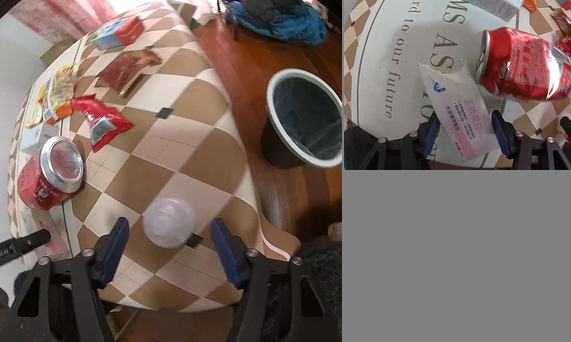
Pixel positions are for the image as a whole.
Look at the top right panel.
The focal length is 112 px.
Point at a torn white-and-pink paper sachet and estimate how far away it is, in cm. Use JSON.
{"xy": [463, 114], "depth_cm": 10.9}
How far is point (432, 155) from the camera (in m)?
0.137
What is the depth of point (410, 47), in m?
0.135
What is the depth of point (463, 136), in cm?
10.8
